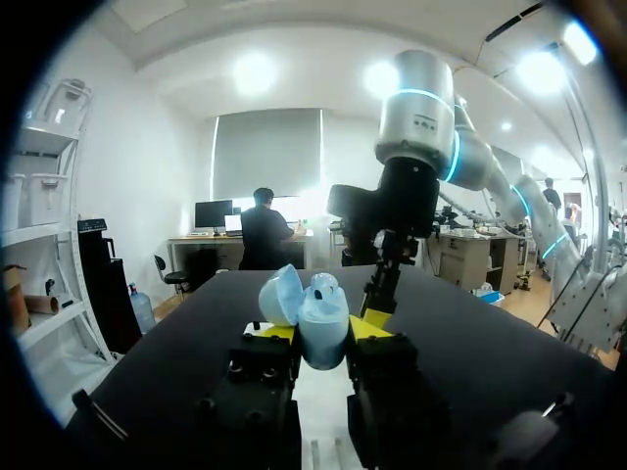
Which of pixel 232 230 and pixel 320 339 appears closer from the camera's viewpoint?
pixel 320 339

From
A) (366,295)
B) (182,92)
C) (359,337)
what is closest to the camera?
(359,337)

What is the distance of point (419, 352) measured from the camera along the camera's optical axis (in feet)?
0.739

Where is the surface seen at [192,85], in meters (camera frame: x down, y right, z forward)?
(-1.758, -1.488, 1.491)

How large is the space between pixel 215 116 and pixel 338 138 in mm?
1896

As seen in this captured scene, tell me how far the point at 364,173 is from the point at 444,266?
1.621 m

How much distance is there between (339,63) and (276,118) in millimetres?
1280

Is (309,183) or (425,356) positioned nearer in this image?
(425,356)

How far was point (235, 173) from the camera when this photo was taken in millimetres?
2550

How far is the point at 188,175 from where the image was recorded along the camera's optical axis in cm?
228.5

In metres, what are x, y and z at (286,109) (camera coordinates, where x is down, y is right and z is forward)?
(-1.873, -0.522, 2.503)

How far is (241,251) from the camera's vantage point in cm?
258.2

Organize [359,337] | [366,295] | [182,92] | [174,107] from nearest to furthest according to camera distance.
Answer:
[359,337] → [366,295] → [182,92] → [174,107]

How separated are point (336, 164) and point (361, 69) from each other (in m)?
1.328

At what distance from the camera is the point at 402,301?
0.403 meters

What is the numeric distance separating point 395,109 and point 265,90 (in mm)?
2587

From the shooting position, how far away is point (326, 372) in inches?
7.99

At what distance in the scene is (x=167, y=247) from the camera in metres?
1.894

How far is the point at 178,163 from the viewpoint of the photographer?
2023mm

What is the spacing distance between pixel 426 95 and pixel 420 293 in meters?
0.408

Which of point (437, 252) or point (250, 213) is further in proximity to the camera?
point (437, 252)

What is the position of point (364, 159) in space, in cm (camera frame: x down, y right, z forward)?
(-111.9, 58.3, 267.4)

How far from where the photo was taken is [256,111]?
2.467 meters
